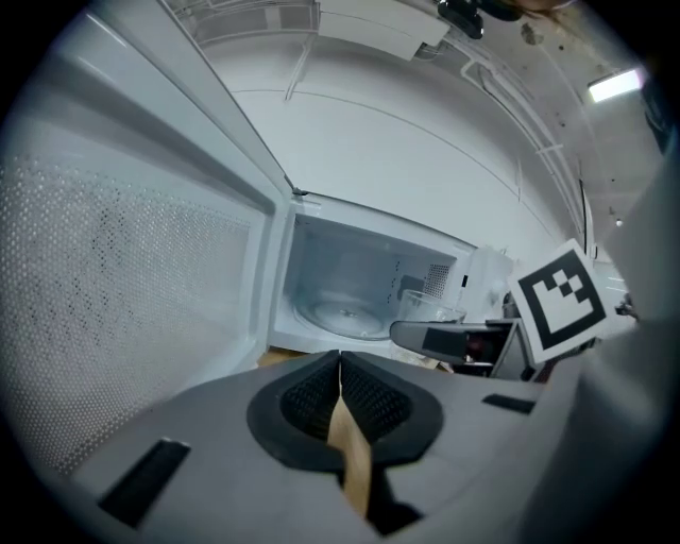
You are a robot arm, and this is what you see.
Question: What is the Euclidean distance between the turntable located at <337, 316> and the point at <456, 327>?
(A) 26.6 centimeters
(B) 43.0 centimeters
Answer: A

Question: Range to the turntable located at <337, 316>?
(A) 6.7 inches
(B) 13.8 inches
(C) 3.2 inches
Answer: B

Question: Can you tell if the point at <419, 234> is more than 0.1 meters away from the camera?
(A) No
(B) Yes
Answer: B

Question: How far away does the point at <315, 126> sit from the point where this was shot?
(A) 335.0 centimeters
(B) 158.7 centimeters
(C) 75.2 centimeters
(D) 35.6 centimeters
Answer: C

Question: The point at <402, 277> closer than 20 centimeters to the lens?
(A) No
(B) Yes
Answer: A

